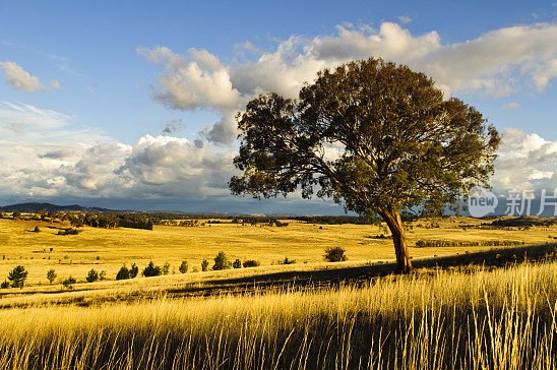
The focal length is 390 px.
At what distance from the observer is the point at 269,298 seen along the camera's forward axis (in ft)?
31.5

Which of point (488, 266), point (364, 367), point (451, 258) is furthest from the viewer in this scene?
point (451, 258)

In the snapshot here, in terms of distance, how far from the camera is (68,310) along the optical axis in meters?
12.6

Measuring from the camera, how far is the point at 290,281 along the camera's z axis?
2560 cm

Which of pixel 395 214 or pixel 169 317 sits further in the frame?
pixel 395 214

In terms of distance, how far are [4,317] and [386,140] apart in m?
17.6

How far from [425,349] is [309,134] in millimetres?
18856

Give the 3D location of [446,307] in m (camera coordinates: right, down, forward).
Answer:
(2.82, 2.05, 6.42)

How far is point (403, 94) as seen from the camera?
20.0m

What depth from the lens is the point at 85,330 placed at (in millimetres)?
7441

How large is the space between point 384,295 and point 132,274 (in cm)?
5101

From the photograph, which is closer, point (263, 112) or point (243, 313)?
point (243, 313)

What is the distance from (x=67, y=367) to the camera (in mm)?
4583

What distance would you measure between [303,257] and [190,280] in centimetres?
4288

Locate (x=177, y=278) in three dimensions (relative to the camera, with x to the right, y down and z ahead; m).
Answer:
(-9.72, 9.00, 37.69)

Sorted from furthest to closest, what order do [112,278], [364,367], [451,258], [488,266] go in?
[112,278]
[451,258]
[488,266]
[364,367]

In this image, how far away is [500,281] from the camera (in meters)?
7.50

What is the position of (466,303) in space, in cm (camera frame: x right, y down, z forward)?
(324, 204, 661)

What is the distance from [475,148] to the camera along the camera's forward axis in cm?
2005

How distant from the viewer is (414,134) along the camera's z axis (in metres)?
20.9

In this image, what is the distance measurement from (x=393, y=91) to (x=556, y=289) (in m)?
14.9

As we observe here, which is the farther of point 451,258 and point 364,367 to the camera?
point 451,258

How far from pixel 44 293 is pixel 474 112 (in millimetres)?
38276
